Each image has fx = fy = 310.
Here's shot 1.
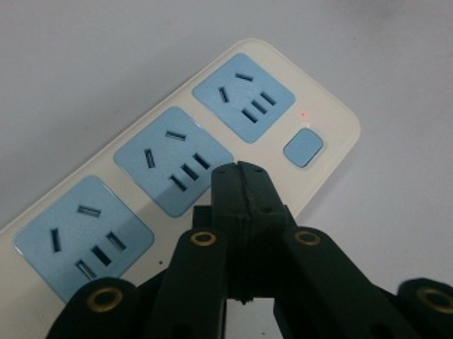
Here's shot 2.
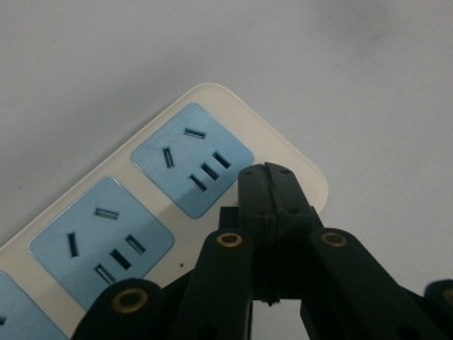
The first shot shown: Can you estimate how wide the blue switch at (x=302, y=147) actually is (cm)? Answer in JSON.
{"result_cm": 1.1}

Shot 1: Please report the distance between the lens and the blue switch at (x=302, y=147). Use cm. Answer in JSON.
{"result_cm": 12.6}

